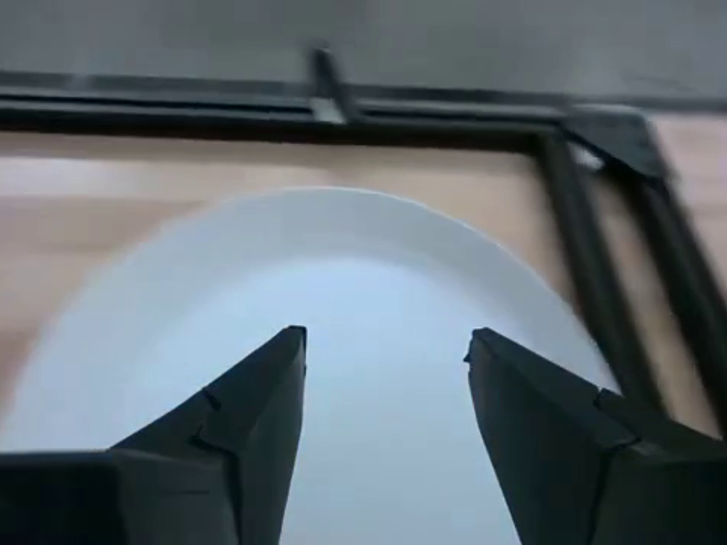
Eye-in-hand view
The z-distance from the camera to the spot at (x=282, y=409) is 7.8 cm.
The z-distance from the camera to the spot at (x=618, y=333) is 24.9 cm.
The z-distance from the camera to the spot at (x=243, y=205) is 28.8 cm.
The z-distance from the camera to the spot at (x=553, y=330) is 23.9 cm.
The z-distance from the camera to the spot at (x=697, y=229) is 28.7 cm.
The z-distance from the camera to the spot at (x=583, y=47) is 48.9 cm.
